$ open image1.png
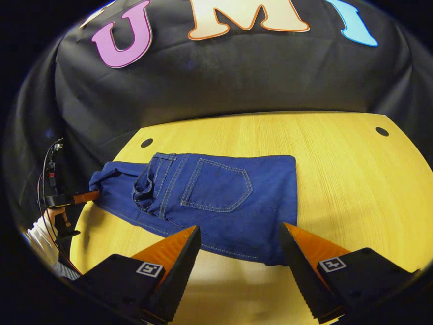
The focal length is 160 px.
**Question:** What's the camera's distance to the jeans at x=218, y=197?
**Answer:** about 29.4 cm

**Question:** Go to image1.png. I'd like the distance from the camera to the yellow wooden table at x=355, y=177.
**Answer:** about 24.6 cm

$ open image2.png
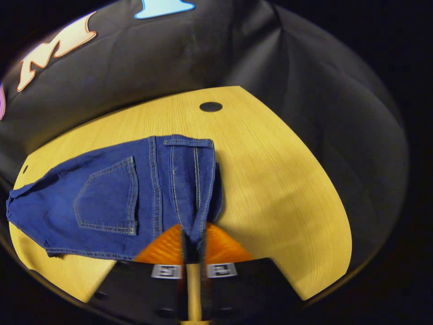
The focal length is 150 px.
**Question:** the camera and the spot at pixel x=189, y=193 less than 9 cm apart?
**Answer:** no

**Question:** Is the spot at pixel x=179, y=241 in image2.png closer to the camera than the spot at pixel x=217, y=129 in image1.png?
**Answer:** yes

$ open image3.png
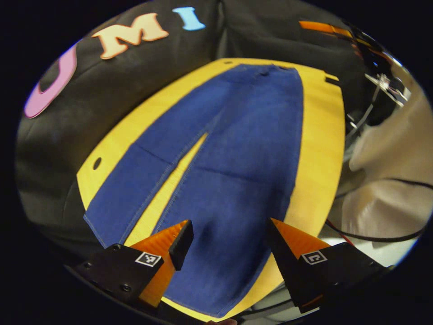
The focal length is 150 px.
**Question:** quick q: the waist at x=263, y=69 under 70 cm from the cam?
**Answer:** yes

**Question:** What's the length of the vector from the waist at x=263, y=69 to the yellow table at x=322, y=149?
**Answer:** about 51.0 cm

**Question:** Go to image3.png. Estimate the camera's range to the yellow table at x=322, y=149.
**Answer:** about 20.9 cm

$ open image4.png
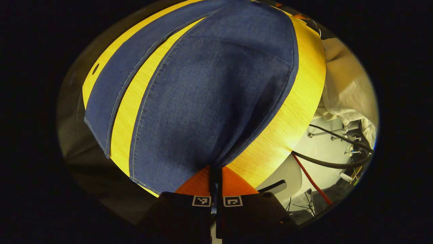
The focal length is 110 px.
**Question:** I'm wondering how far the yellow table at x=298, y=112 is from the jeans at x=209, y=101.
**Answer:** about 11.6 cm

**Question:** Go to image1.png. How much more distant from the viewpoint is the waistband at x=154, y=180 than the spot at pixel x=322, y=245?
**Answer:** about 25.9 cm

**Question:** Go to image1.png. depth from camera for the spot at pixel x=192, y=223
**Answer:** about 27.4 cm

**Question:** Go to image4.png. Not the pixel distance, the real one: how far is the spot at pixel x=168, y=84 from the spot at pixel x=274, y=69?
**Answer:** about 13.9 cm

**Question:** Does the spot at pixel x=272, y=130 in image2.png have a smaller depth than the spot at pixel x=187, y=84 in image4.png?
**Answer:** no

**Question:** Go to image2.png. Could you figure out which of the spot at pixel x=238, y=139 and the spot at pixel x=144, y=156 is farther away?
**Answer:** the spot at pixel x=238, y=139

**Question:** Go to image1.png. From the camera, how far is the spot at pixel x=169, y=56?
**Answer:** about 38.1 cm

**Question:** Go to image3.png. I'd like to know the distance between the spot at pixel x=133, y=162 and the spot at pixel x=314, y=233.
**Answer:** about 41.4 cm

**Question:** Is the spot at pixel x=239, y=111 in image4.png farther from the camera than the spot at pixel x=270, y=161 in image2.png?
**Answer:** no

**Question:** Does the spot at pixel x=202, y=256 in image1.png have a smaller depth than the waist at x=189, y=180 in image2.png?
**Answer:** no

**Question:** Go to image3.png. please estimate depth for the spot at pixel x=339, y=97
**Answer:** about 30.0 cm

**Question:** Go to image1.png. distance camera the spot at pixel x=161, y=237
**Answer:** about 28.6 cm

